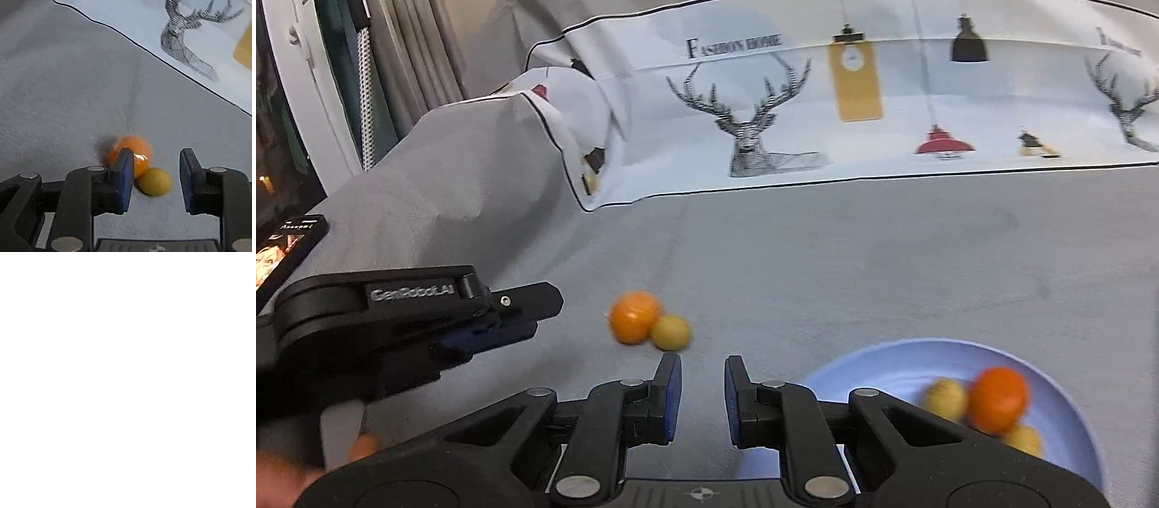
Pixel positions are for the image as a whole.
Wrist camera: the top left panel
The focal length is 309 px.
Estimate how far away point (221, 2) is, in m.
0.560
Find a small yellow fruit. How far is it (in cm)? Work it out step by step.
Location: (154, 181)
Edge pixels: (143, 193), (168, 172)
Apparent span = √((168 − 143)² + (193 − 172)²) = 33 px
Real span ≈ 2.9 cm
Distance from the camera = focal length × real span ÷ apparent span = 309 × 2.9 ÷ 33 = 27.2 cm
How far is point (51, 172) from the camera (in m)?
0.219
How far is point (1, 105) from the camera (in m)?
0.231
